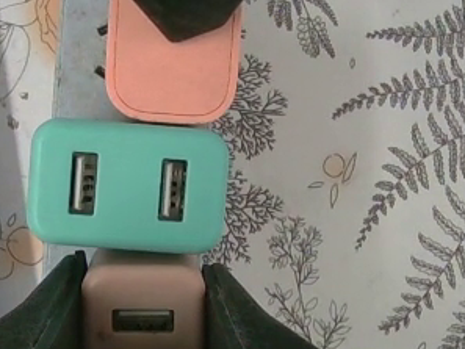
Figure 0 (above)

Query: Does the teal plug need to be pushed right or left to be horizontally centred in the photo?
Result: right
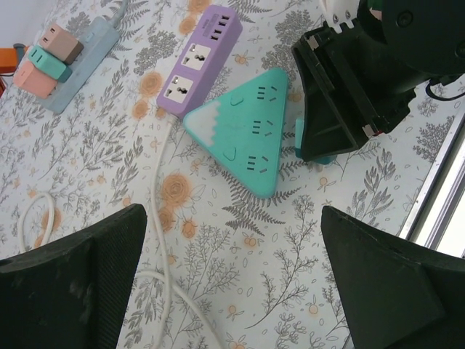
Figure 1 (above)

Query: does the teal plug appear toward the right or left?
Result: left
